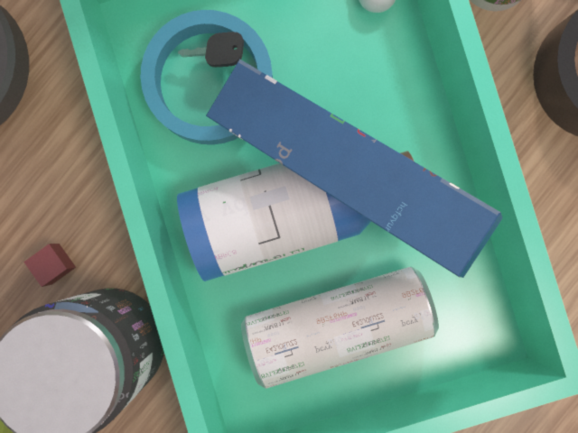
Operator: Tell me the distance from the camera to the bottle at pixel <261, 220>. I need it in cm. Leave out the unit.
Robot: 45.5
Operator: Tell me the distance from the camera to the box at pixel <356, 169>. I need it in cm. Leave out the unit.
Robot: 41.2
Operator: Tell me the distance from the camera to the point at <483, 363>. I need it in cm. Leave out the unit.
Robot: 51.8
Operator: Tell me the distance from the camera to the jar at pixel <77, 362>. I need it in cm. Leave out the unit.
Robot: 38.7
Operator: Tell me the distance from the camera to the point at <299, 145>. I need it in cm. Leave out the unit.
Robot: 42.6
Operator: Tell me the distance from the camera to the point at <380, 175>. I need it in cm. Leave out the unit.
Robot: 40.7
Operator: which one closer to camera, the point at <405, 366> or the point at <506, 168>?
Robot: point at <506, 168>
